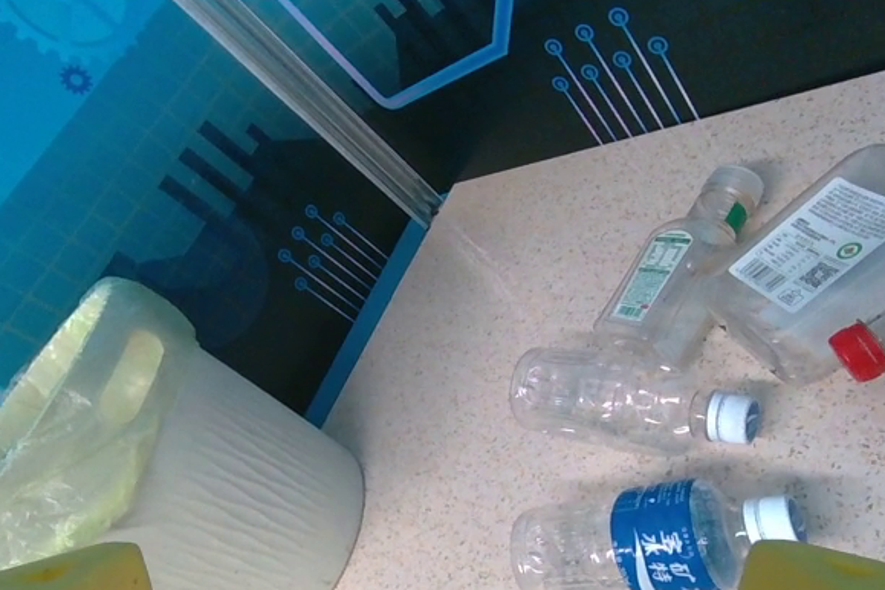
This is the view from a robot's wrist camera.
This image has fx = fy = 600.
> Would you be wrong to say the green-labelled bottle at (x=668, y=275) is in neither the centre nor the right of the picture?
Yes
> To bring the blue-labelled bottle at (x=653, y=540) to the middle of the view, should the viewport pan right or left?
Right
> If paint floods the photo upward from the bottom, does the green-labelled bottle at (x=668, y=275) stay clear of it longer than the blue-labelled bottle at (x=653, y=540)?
Yes
